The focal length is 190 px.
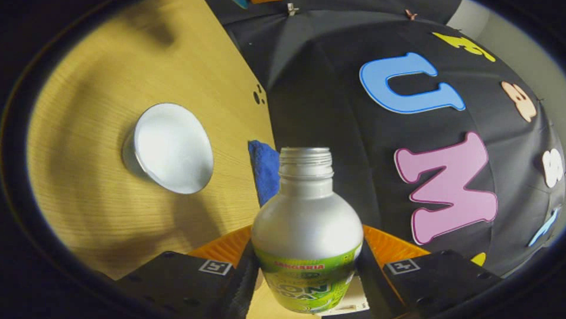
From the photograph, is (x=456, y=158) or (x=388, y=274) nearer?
(x=388, y=274)

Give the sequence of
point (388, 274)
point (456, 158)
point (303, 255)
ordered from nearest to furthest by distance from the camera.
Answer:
point (388, 274)
point (303, 255)
point (456, 158)

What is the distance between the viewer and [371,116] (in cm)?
46.7

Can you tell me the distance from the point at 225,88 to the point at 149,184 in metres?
0.29

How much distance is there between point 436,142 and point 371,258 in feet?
1.59

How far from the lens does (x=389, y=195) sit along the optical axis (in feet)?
1.40

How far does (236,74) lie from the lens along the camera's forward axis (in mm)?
414

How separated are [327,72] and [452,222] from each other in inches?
25.18

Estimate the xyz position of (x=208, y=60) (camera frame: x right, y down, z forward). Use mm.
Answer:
(-158, -222, 306)

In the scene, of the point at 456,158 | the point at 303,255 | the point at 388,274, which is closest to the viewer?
the point at 388,274

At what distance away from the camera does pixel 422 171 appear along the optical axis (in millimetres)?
387

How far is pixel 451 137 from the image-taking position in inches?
14.10

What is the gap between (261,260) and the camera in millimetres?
98

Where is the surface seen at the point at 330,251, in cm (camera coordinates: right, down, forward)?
(2.2, 5.3, 8.2)

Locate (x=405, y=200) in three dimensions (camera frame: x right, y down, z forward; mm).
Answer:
(317, 125, 402)

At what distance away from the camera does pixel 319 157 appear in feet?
0.31

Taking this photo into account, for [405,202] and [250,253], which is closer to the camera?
[250,253]

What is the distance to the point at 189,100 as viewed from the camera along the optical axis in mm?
250

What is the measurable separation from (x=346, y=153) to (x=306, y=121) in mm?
171

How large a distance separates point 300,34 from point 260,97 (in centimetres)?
28.6

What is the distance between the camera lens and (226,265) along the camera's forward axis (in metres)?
0.07
